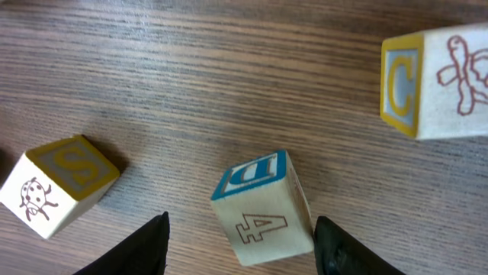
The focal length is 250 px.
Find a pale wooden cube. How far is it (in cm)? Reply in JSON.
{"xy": [63, 176], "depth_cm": 10.6}
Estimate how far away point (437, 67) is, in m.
0.069
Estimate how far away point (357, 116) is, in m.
0.108
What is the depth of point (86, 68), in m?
0.121
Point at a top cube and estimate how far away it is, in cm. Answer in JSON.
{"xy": [435, 59], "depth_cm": 6.8}
